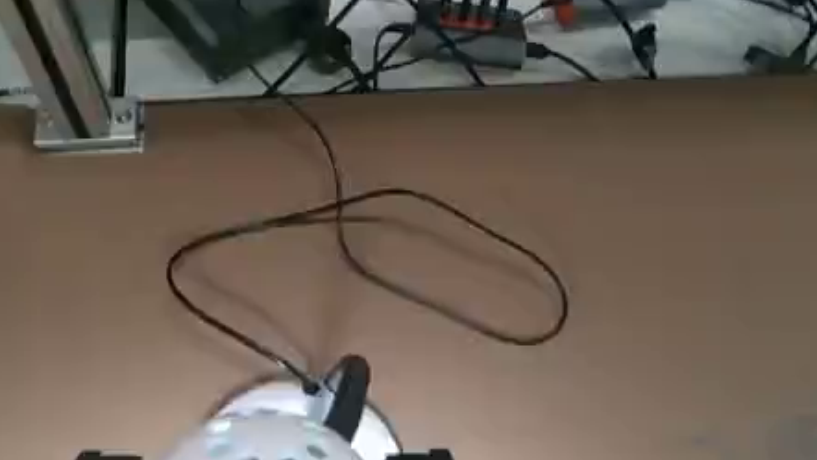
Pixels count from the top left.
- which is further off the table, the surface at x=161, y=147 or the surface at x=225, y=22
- the surface at x=225, y=22
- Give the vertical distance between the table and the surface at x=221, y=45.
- 1.9 inches
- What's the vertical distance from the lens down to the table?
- 19.0 inches
